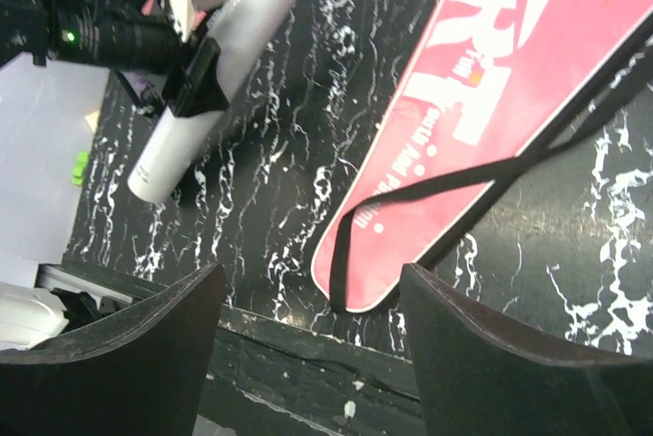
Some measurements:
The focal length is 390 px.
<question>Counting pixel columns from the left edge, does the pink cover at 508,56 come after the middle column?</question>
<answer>Yes.</answer>
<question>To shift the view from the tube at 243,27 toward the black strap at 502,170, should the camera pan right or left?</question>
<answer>Right.</answer>
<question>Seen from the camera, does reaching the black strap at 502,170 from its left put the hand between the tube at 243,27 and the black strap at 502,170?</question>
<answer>Yes.</answer>
